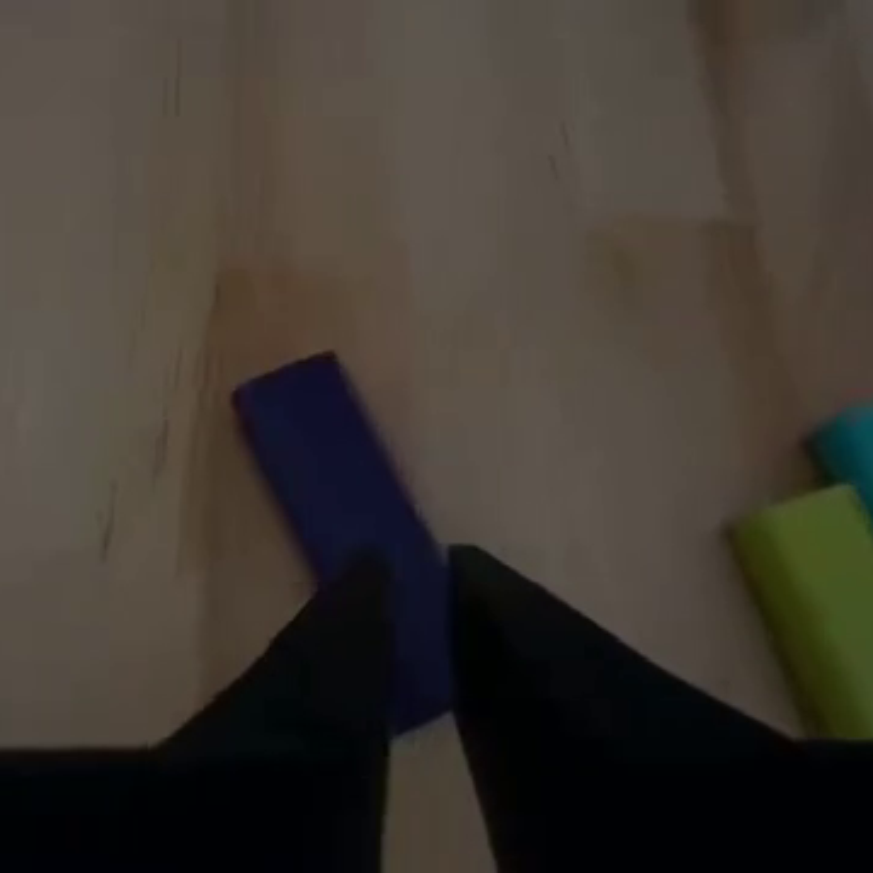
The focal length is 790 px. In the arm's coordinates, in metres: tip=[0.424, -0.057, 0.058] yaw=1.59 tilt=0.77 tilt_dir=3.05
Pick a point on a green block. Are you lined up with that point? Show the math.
Green block: at (857, 643)
Spot straight below the gripper: (372, 646)
Gap right in the picture: about 0.094 m
Gap up in the picture: about -0.002 m
Picture right, in the arm's axes = (cos(yaw), sin(yaw)) = (cos(1.59), sin(1.59)) = (-0.019, 1.000)
Picture up, in the arm's axes = (-sin(yaw), cos(yaw)) = (-1.000, -0.019)
Move = gap right * picture right + gap up * picture up = 0.094 * (-0.019, 1.000) + (-0.002) * (-1.000, -0.019) = (0.000, 0.094) m
Goal = tip + move = (0.424, -0.057) + (0.000, 0.094) = (0.424, 0.037) m
Distance to move = sqrt(0.000^2 + 0.094^2) = 0.094 m
Lined up (within 0.02 m)? 0.094 >= 0.02, so no
